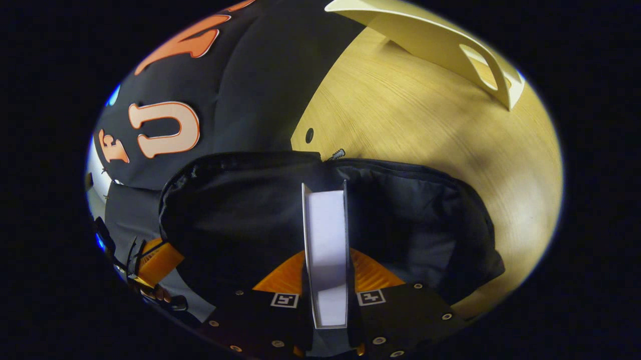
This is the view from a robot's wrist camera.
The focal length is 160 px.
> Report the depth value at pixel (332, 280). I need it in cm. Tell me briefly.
In this image, the depth of pixel (332, 280) is roughly 10.3 cm.
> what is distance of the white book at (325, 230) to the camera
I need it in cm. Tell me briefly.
From where the picture was taken, the white book at (325, 230) is about 11.6 cm away.
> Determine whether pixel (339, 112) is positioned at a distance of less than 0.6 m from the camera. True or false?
True.
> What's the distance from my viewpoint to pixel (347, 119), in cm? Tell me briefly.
From the lens, pixel (347, 119) is about 34.4 cm away.
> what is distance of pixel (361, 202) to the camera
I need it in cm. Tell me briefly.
Pixel (361, 202) appears at a camera distance of 22.6 cm.
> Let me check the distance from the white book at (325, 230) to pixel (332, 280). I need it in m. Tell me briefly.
The white book at (325, 230) and pixel (332, 280) sit about 0.048 m from each other.
